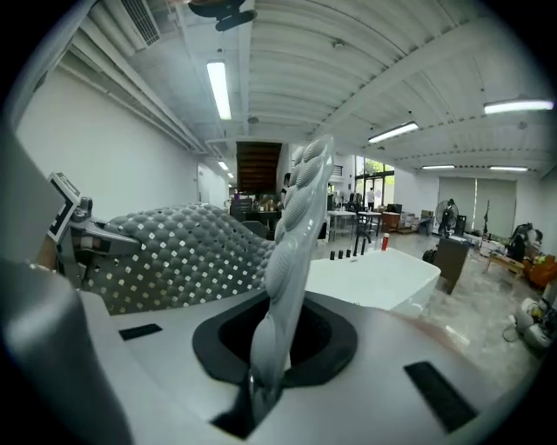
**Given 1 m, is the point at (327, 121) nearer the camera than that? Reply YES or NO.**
NO

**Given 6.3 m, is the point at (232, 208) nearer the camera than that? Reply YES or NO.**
YES

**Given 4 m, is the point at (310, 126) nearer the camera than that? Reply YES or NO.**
YES

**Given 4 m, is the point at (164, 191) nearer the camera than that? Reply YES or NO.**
YES

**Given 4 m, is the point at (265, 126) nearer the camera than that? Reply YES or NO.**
YES

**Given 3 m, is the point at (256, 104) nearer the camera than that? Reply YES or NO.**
YES

